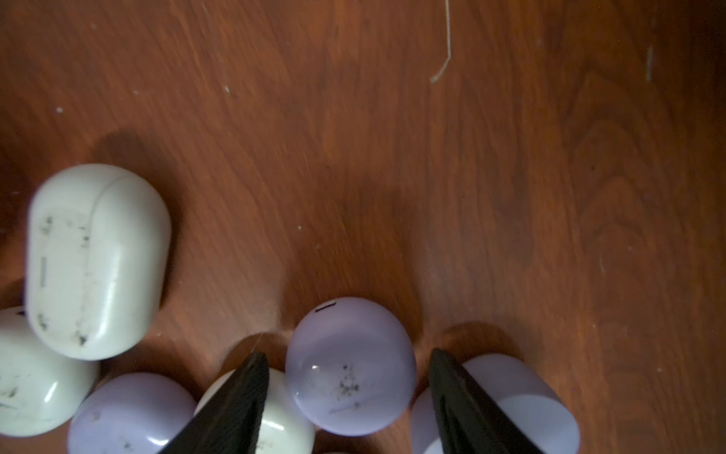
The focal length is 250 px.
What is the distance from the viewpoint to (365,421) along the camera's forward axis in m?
0.089

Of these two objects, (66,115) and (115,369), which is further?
(115,369)

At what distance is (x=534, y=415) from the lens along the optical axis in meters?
0.090

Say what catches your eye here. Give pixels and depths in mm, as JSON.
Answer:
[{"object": "lavender case", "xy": [350, 370], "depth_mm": 85}, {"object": "white case", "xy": [275, 425], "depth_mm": 93}]

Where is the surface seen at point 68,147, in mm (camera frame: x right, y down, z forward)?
(-107, -27, 95)

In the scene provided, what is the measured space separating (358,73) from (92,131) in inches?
3.95

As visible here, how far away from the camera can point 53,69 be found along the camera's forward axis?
0.296 ft

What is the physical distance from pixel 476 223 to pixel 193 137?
11.1 cm

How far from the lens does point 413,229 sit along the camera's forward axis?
0.100 meters

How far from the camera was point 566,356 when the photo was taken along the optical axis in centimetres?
11.0

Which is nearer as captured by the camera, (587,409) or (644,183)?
(644,183)

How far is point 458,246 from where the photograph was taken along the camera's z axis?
0.101m

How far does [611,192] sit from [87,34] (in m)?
0.196

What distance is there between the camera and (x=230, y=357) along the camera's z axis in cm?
11.3

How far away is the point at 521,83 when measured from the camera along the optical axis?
0.088 meters

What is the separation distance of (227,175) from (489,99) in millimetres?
99

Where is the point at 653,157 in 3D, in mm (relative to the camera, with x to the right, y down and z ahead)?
(110, -22, 93)
